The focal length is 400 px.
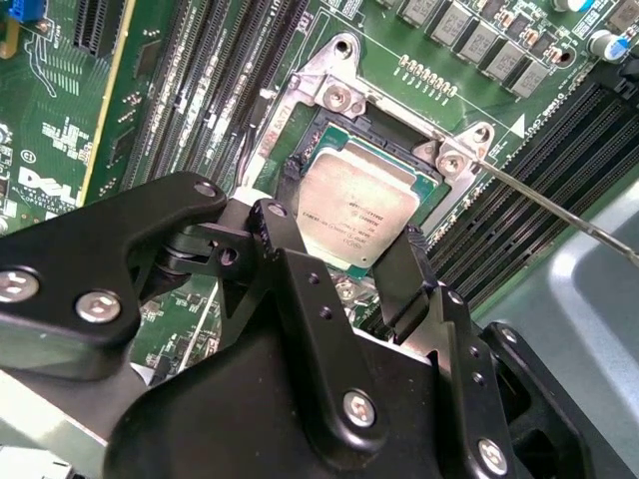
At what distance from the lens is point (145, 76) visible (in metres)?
0.12

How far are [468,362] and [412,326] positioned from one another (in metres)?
0.03

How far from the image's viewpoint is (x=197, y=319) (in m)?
0.19

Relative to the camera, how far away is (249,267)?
10.9cm

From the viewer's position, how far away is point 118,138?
11.8 centimetres

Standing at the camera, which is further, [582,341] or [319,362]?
[582,341]

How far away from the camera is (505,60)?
117mm

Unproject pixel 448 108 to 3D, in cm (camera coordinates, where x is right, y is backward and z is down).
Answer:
(4.4, -13.1, -4.3)

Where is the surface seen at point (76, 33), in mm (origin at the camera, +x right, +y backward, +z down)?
(-69, -111, -58)

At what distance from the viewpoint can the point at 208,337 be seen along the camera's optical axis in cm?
20.0

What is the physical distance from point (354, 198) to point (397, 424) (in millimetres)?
84

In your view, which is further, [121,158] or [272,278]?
[121,158]

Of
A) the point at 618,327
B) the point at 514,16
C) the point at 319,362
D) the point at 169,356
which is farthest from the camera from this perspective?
the point at 169,356

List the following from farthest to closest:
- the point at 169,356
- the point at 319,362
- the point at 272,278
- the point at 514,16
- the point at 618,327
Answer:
the point at 169,356 → the point at 618,327 → the point at 514,16 → the point at 272,278 → the point at 319,362

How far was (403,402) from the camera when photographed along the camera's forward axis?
0.08 metres

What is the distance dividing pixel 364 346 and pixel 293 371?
2.3 cm

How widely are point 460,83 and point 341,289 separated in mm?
92

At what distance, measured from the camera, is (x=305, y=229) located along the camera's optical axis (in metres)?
0.15

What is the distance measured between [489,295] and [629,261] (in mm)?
54

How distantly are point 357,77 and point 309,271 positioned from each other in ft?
0.23

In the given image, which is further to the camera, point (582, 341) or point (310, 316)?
point (582, 341)

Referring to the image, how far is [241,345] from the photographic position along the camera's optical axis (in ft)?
0.24

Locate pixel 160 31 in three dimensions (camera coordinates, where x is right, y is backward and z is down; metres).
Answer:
(-0.044, -0.110, -0.058)
